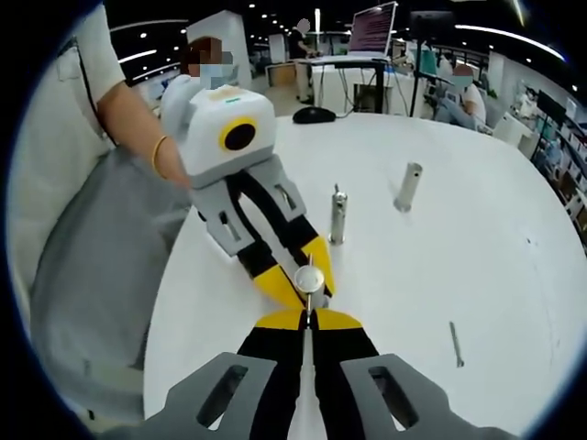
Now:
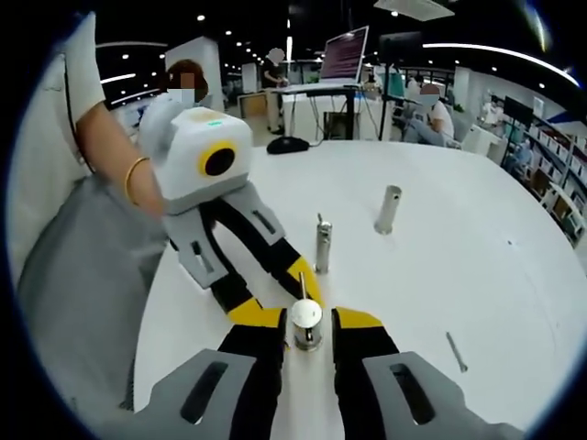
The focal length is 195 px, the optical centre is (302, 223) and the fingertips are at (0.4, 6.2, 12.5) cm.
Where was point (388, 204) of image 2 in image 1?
[408, 180]
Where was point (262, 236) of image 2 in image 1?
[282, 212]
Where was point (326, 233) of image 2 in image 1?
[341, 204]
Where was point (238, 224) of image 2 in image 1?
[260, 197]
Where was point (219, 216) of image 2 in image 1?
[244, 188]
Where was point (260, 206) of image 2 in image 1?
[282, 180]
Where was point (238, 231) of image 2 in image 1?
[260, 204]
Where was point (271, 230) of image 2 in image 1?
[291, 205]
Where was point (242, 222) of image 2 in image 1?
[264, 195]
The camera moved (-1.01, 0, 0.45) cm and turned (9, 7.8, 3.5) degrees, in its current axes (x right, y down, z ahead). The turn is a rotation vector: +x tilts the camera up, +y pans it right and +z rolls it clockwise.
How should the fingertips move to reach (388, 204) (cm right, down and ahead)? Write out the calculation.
Match in image 1: (408, 180)
Lens distortion: too large to triangulate
Depth ≈ 21.8 cm
Right of the camera ≈ 10.3 cm
Down from the camera ≈ -2.3 cm
From the fingertips = (right, down, depth) - fingertips = (10.3, -2.3, 21.8) - (0.4, 6.2, 12.5) = (9.9, -8.5, 9.3) cm
Between the fingers? no
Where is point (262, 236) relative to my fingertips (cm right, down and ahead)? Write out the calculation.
Match in image 1: (282, 212)
Lens distortion: small
Corrected for the turn = (282, 212) rotated by (-9, -7.8, -3.5) degrees = (255, 245)
Disparity in y = 245 - 236 = 9 px, too small to triangulate
Depth ≈ 15.0 cm
Right of the camera = (x - centre x) × depth / focal length = (262 - 302) × 15.0 / 195 = -3.1 cm
Down from the camera = (y - centre y) × depth / focal length = (236 - 223) × 15.0 / 195 = 1.0 cm
From the fingertips = (right, down, depth) - fingertips = (-3.1, 1.0, 15.0) - (0.4, 6.2, 12.5) = (-3.5, -5.2, 2.5) cm
Between the fingers? no
